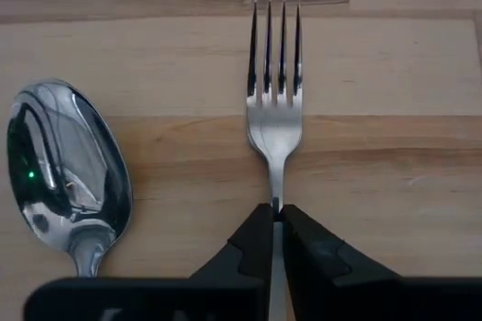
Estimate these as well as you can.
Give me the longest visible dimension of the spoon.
0.060 metres
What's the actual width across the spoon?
0.036 metres
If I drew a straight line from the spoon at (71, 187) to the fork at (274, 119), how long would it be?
0.072 metres
